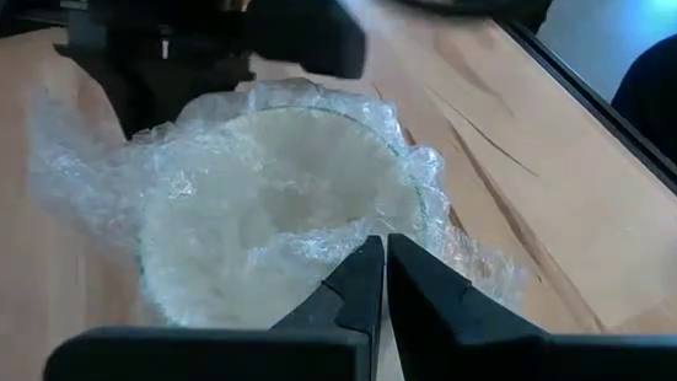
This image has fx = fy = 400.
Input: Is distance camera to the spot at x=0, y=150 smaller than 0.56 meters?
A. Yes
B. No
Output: A
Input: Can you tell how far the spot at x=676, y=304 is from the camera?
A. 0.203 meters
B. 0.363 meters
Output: A
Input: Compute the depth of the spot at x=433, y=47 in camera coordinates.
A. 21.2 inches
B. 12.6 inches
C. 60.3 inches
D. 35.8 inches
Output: B
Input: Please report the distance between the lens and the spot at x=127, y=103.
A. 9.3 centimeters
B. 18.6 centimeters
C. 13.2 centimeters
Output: B
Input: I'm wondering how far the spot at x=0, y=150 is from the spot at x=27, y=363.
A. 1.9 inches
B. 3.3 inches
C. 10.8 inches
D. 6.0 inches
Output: D
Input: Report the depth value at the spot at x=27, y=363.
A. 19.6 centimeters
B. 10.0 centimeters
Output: A
